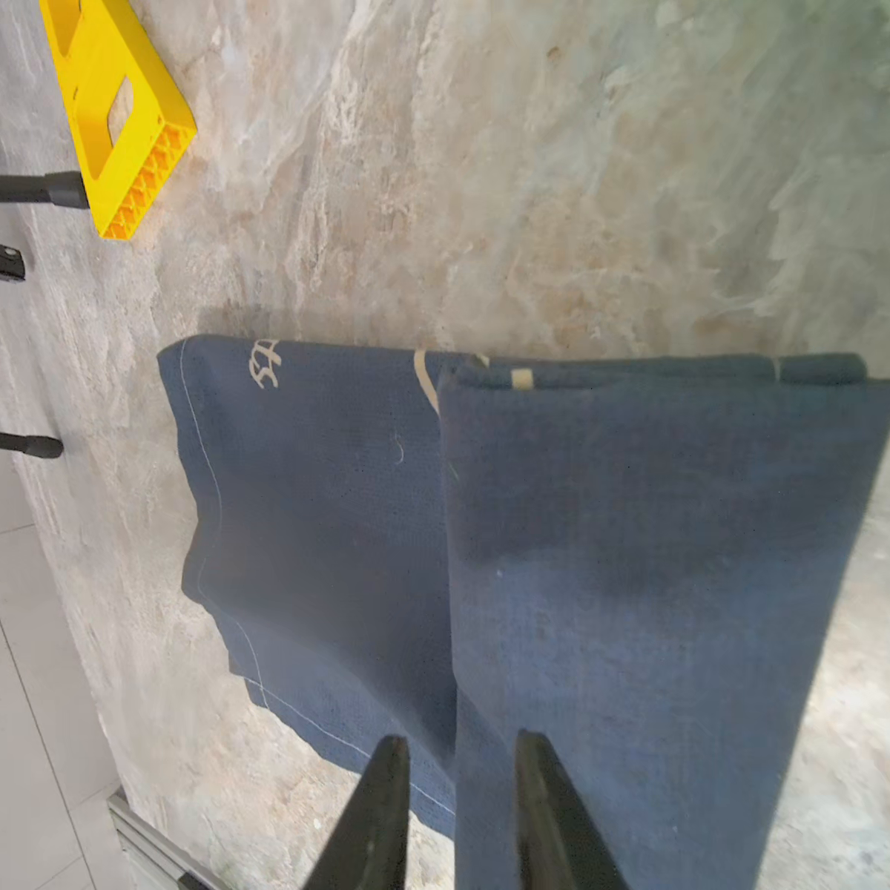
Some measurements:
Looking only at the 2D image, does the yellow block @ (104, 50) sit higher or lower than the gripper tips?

Higher.

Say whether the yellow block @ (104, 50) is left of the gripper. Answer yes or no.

Yes.

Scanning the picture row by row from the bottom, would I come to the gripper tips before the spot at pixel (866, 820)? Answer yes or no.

No.

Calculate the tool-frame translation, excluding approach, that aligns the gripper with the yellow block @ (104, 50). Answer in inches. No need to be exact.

Left 7 inches and up 6 inches.

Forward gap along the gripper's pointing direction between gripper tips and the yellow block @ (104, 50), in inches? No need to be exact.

Roughly 10 inches.

